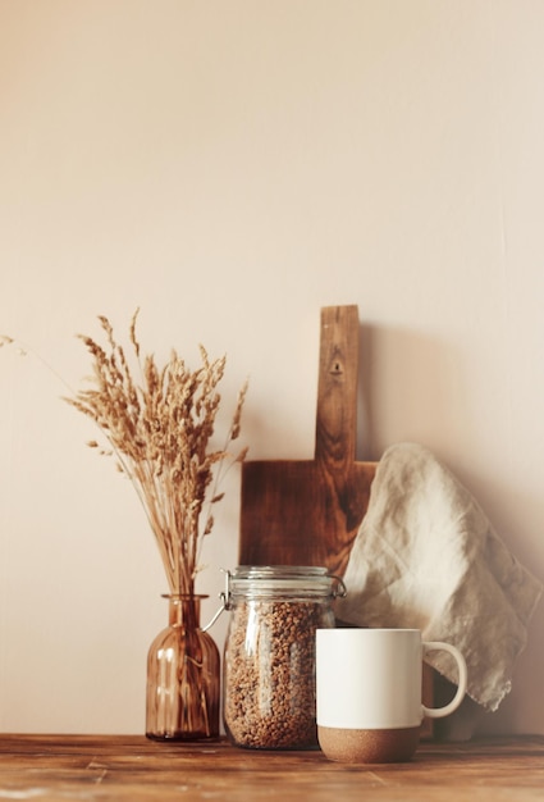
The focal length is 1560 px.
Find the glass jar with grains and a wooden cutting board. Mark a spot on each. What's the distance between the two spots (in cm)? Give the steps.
Glass jar with grains: at (274, 654), depth ≈ 120.0 cm
Wooden cutting board: at (316, 483), depth ≈ 134.3 cm
Difference across the image ≈ 12.9 cm
Depth difference = 134.3 - 120.0 = 14.3 cm
Straight-line distance = √(difference across the image² + depth difference²) = √(12.9² + 14.3²) = 19.3 cm
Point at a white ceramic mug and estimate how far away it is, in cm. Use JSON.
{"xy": [375, 692], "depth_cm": 114.2}
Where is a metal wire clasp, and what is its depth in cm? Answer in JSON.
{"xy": [223, 598], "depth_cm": 125.5}
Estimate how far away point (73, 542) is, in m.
1.355
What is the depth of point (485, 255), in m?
1.404
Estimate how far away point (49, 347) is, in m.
1.386
